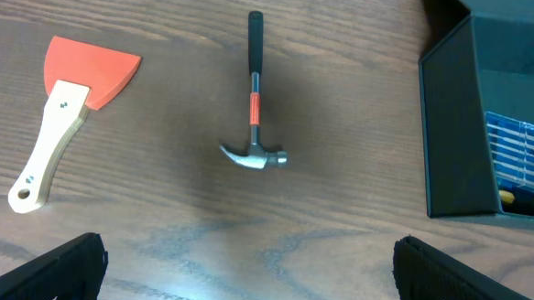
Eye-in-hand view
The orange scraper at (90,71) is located 289 mm from the end effector's fingertips.
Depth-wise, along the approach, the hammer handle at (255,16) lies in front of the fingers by 300 mm.
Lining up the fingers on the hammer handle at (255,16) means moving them 5 mm to the right and 56 mm up.
